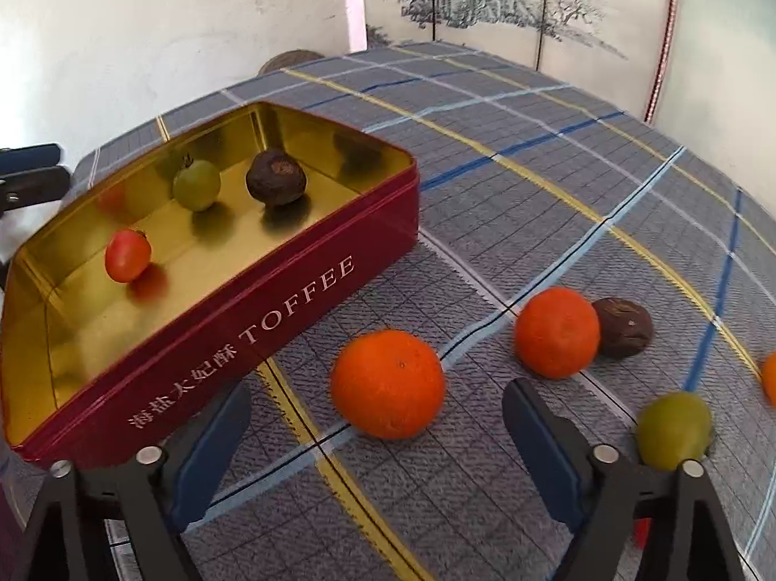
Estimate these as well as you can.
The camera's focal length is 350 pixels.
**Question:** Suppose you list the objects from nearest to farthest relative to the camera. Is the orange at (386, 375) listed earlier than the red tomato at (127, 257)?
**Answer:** yes

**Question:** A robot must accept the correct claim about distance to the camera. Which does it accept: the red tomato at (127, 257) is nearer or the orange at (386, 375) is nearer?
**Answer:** the orange is nearer

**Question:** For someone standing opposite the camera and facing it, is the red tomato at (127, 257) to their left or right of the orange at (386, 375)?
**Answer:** right

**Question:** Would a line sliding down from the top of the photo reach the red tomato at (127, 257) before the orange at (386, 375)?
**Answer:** yes

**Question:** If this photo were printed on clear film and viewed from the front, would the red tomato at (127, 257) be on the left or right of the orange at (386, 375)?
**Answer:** left

